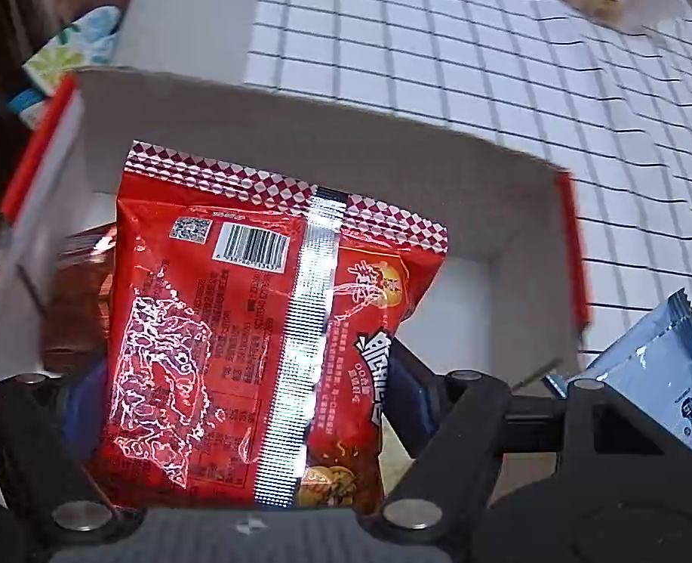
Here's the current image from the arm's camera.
**How much distance separates the camera from the spot at 596,249? Tell me briefly.**
Roughly 0.418 metres from the viewpoint.

**what is distance of the spot at 463,78 to the camera
Answer in a sentence.**
It's roughly 0.471 metres from the lens.

**is the spot at 262,465 further away than 0.21 metres from cam**
No

**Which is the more distant of the spot at 337,481 and the spot at 462,362? Answer in a sentence.**
That would be the spot at 462,362.

**Which is the far one, the spot at 564,422 or the spot at 334,322? Answer in a sentence.**
It's the spot at 334,322.

**What's the as-the-crow-flies distance from the spot at 462,362 to the spot at 463,78? Tell me briefly.**
roughly 0.261 metres

